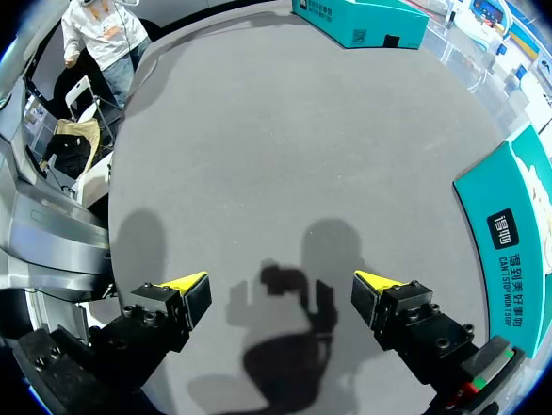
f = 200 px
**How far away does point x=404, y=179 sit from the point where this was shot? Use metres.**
0.252 metres

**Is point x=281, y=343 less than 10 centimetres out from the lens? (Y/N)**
N

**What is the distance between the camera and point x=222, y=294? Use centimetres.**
23.7 centimetres

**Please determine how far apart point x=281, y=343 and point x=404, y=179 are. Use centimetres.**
28.6 centimetres

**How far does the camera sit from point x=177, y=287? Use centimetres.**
8.7 centimetres

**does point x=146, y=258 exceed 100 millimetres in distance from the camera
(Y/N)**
Y

